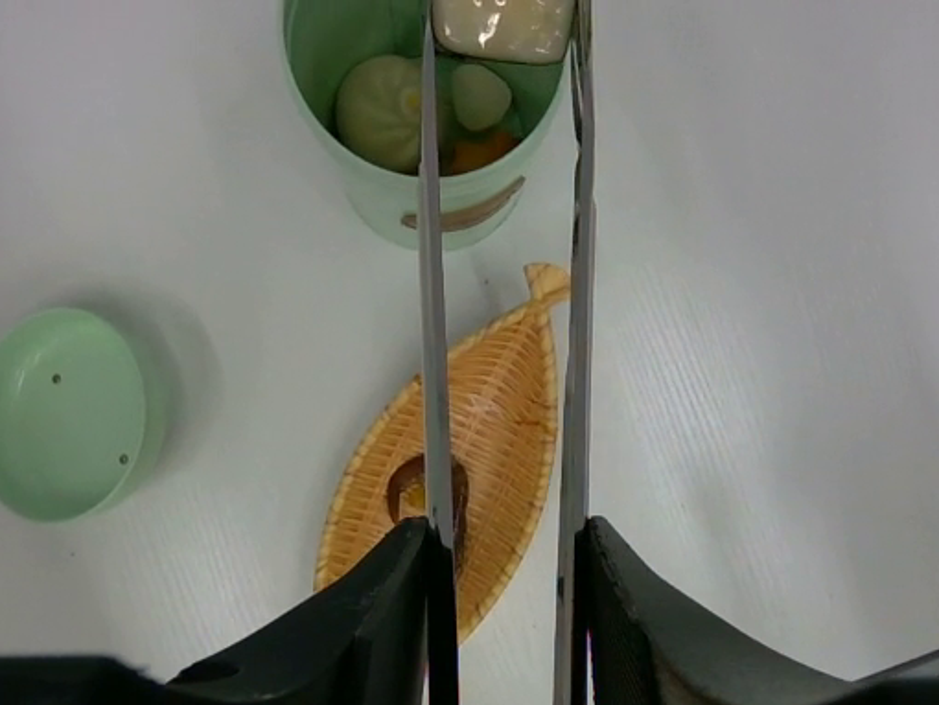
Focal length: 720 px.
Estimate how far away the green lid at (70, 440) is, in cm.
38.5
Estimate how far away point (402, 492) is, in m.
0.41
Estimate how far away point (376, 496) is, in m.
0.41
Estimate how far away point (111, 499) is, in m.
0.37
